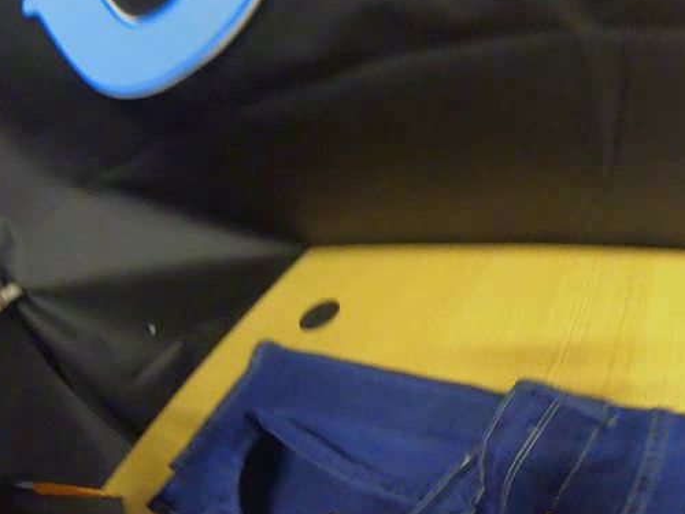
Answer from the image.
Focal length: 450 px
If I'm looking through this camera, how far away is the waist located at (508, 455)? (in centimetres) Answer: about 26.0 centimetres
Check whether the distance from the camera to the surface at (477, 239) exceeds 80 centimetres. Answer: no
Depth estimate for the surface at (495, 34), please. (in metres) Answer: about 0.273 metres
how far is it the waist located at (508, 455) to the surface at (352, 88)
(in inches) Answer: about 14.1 inches
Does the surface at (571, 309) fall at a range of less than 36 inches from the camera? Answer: yes
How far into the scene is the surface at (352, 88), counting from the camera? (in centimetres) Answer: about 35.8 centimetres
